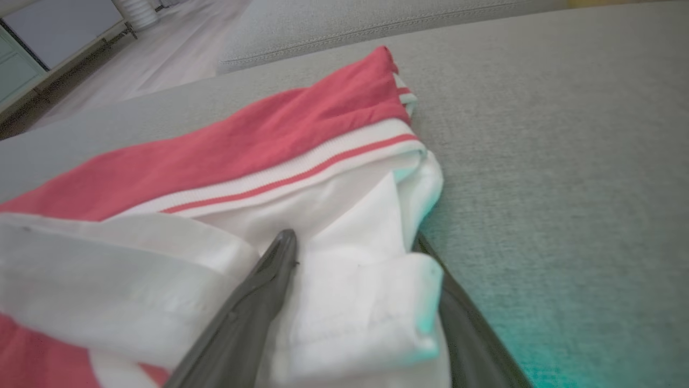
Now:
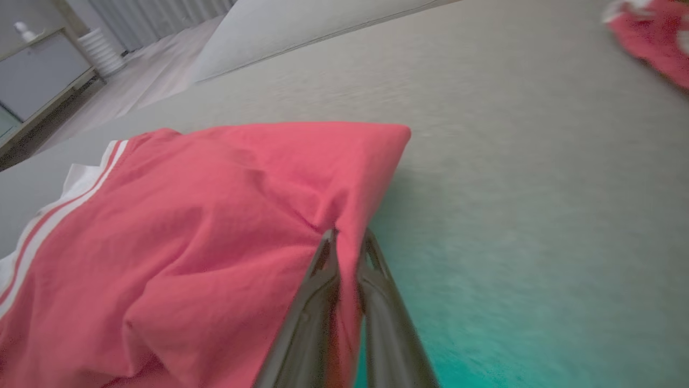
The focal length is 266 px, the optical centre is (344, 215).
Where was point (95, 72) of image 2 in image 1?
[126, 25]
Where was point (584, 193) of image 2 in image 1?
out of view
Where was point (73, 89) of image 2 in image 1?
[103, 41]
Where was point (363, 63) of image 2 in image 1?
[499, 102]
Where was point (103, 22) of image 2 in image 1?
out of view
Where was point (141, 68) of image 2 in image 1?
[174, 26]
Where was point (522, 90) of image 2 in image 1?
out of view
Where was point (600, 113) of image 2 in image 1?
out of view
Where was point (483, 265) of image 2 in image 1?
out of view
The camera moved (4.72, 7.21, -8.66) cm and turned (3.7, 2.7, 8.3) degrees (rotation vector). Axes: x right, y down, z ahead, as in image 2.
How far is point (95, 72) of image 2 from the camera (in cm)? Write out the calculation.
Same point in image 1: (126, 25)
Lens distortion: too large to triangulate
Depth by eye ≈ 226.9 cm
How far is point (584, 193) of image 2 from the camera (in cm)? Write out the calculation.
Same point in image 1: out of view, so can't triangulate
Depth by eye ≈ 11.2 cm
